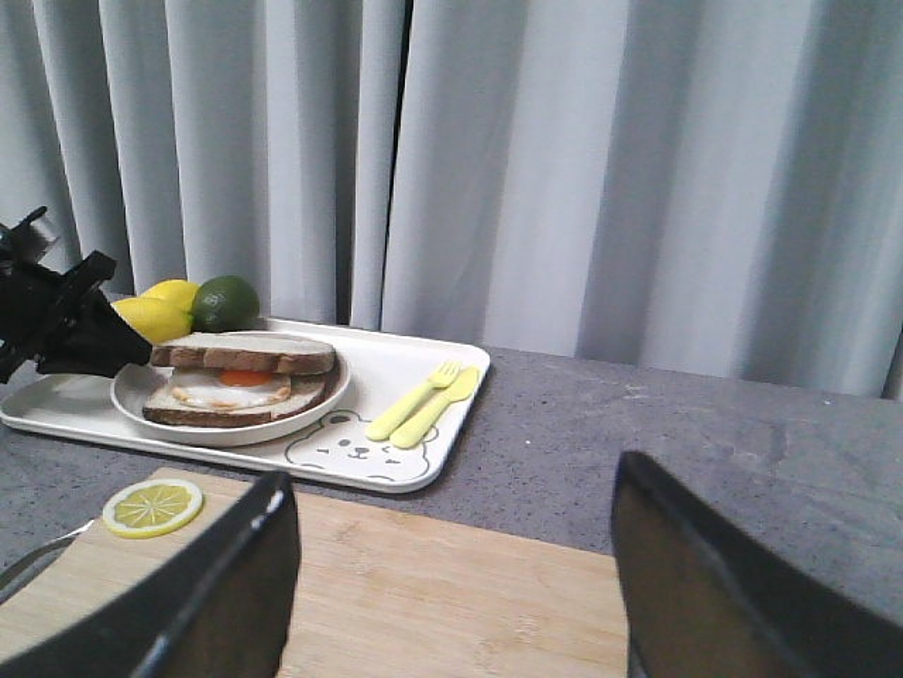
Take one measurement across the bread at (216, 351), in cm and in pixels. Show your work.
Actual span: about 14.6 cm
Opposite edges: (153, 349), (335, 357)
Span in the image = sqrt((335 - 153)^2 + (357 - 349)^2) = 182 px
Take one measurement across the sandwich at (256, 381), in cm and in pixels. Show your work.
Actual span: about 13.8 cm
Opposite edges: (169, 379), (334, 383)
Span in the image = sqrt((334 - 169)^2 + (383 - 379)^2) = 165 px
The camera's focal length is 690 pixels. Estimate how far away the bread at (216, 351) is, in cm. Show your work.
Depth = focal length * actual span / span in the image = 690 * 14.6 / 182 = 55.4 cm
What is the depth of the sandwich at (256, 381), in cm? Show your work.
Depth = focal length * actual span / span in the image = 690 * 13.8 / 165 = 57.7 cm
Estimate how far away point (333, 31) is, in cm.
72.5
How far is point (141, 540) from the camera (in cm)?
42.2
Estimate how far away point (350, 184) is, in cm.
78.6
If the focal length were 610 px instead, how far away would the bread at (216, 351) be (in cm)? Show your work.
Depth = focal length * actual span / span in the image = 610 * 14.6 / 182 = 48.9 cm
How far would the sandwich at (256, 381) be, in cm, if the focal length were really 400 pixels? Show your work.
Depth = focal length * actual span / span in the image = 400 * 13.8 / 165 = 33.5 cm
